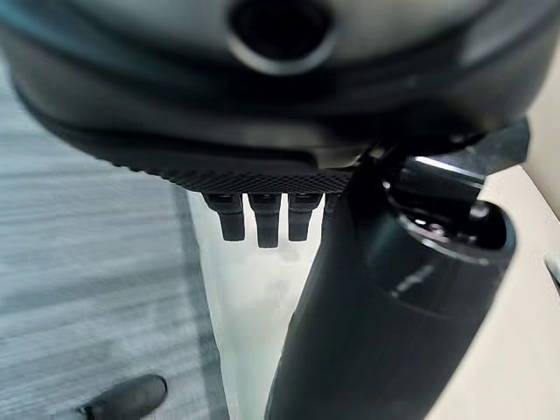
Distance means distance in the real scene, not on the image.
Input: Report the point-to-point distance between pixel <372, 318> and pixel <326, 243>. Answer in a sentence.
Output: Pixel <326, 243> lies at a distance from pixel <372, 318> of about 2.5cm.
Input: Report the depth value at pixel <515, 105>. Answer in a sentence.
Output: As far as I can tell, pixel <515, 105> is 5.6cm from the camera.
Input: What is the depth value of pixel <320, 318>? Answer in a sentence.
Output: Pixel <320, 318> appears at a camera distance of 8.6cm.
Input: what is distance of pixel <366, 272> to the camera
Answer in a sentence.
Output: Looking through the camera, pixel <366, 272> is about 6.9cm away.
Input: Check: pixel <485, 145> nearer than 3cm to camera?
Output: Nope
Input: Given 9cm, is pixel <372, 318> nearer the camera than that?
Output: Yep
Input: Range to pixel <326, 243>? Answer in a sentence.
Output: The depth of pixel <326, 243> is 8.3cm.
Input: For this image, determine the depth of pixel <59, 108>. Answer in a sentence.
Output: Seen from the camera, pixel <59, 108> lies at a depth of 6.0cm.
